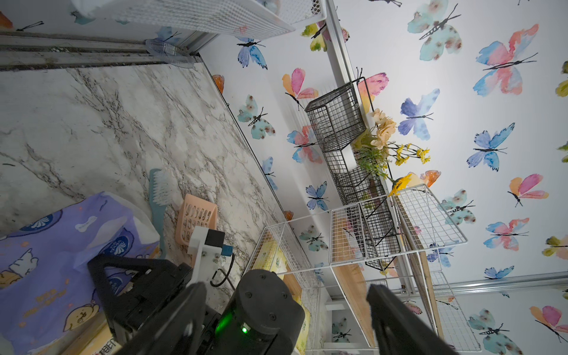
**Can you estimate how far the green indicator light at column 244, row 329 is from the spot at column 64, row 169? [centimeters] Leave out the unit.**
32.1

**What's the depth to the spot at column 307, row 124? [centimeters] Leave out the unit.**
68.0

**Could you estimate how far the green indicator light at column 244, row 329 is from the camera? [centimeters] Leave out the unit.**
15.6

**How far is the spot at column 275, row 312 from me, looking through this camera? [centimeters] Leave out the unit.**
16.3

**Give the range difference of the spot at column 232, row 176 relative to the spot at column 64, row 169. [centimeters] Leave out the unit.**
32.4

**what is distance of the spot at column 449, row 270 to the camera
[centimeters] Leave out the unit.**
84.4

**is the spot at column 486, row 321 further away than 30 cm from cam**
Yes

